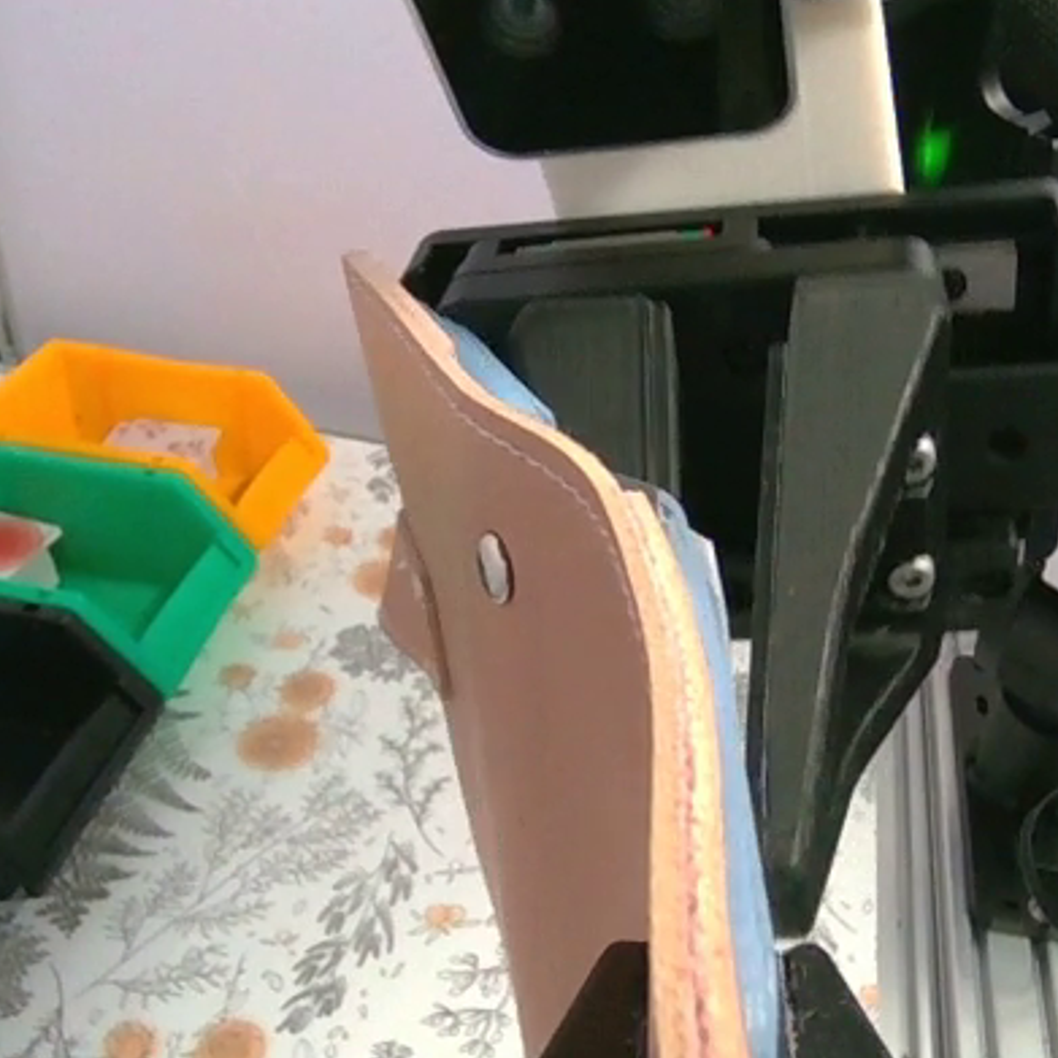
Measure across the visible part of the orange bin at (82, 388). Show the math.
Actual size ≈ 18.6 cm
Edge pixels: (17, 368), (310, 481)
Apparent size = √((310 − 17)² + (481 − 368)²) = 314 px
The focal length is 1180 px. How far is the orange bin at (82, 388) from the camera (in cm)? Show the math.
Distance = focal length × actual size ÷ apparent size = 1180 × 18.6 ÷ 314 = 69.9 cm
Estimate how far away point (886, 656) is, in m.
0.170
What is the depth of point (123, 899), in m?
0.522
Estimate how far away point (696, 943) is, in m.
0.073
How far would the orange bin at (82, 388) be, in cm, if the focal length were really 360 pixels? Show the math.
Distance = focal length × actual size ÷ apparent size = 360 × 18.6 ÷ 314 = 21.3 cm
